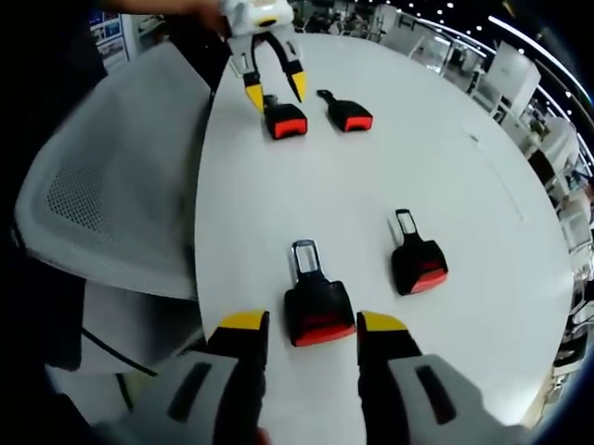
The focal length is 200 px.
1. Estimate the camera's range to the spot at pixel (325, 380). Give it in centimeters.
Roughly 12.4 cm.
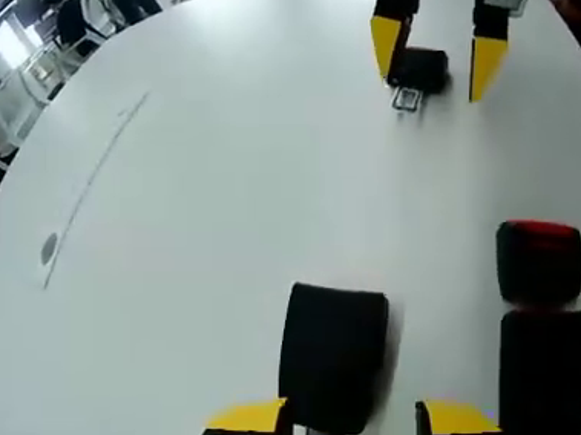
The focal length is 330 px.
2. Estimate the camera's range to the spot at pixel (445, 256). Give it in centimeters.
Roughly 17.5 cm.
